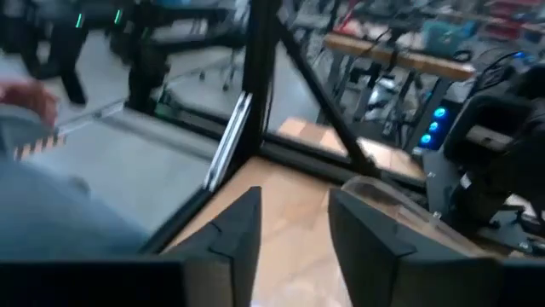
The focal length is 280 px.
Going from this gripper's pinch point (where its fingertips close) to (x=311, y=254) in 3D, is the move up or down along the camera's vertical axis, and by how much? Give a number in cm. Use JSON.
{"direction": "down", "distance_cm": 10.3}

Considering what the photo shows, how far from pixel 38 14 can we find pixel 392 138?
231.7cm

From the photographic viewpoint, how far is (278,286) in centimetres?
29.4

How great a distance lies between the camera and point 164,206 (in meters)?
0.364

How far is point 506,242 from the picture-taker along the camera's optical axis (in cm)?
36.2

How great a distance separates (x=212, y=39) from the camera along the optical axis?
60.8 centimetres

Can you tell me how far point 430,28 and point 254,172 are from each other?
156.8 cm

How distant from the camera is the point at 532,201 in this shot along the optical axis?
0.688ft

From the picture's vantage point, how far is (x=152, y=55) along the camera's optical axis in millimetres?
491

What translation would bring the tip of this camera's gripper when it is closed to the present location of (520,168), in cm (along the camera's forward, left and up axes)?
(9.9, -18.0, 0.8)

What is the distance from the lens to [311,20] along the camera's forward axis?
1702 millimetres

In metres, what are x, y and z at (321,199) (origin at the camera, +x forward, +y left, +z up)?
(0.420, -0.076, -0.068)

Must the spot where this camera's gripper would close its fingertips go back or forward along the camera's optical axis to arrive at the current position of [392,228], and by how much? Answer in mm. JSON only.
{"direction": "back", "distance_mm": 38}

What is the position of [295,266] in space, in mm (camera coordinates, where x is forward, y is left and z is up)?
(317, -28, -129)

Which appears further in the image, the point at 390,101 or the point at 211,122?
the point at 390,101

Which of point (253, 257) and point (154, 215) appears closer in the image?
point (253, 257)

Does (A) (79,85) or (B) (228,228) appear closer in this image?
(B) (228,228)

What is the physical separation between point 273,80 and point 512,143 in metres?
0.305

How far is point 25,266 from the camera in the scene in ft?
0.111

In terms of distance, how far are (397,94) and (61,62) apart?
2.890 m

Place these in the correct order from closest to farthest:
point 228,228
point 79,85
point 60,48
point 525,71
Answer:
point 228,228 < point 525,71 < point 60,48 < point 79,85

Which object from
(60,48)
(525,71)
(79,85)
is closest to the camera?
(525,71)

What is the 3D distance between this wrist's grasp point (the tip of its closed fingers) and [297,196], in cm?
31.3

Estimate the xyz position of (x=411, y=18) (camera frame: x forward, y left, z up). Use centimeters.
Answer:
(157.6, -80.8, 77.9)

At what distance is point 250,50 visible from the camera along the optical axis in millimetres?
391

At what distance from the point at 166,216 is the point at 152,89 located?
11.32 inches

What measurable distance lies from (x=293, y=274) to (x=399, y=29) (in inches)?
66.03
